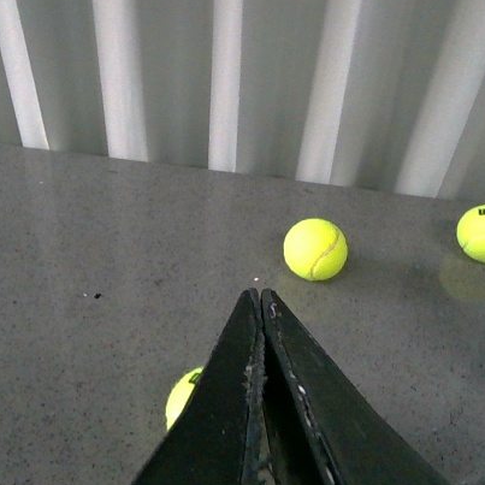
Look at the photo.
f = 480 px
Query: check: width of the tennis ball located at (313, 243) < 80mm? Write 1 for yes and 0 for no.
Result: 1
